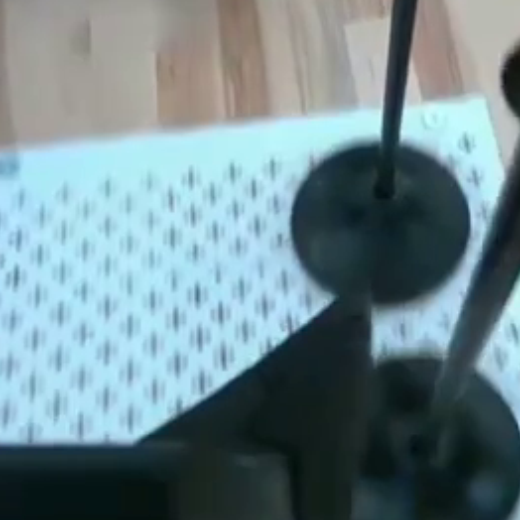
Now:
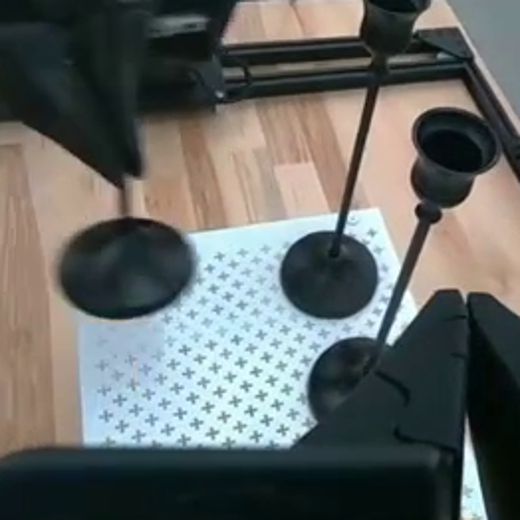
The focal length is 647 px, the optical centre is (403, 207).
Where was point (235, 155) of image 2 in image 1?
[289, 4]
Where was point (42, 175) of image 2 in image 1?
[23, 24]
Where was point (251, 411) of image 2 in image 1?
hidden
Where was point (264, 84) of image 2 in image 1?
out of view
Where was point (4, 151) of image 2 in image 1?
out of view
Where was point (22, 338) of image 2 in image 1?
out of view
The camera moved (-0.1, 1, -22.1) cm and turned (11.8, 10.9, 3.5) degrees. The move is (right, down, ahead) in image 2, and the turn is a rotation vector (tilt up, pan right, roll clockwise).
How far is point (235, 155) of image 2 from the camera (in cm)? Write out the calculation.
In image 1: (289, 4)
Lens distortion: small
With the camera's turn undone = (289, 4) rotated by (-11.8, -10.9, -3.5) degrees = (155, 148)
Shift in x = 155 - 235 = -80 px
Pixels from centre = 155 - 403 = -248 px
Depth = (focal length * move right - pixels from centre * move ahead) / shift = (647 * (-0.1) - (-248) * (-22.1)) / (-80) = (-64.7 - 5480.8) / (-80) = -5545.5 / (-80) = 69.3 cm
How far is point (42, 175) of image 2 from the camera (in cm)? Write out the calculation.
In image 1: (23, 24)
Lens distortion: small
With the camera's turn undone = (23, 24) rotated by (-11.8, -10.9, -3.5) degrees = (-156, 176)
Shift in x = -156 - 42 = -198 px
Pixels from centre = -156 - 403 = -559 px
Depth = (focal length * move right - pixels from centre * move ahead) / shift = (647 * (-0.1) - (-559) * (-22.1)) / (-198) = (-64.7 - 12353.9) / (-198) = -12418.6 / (-198) = 62.7 cm
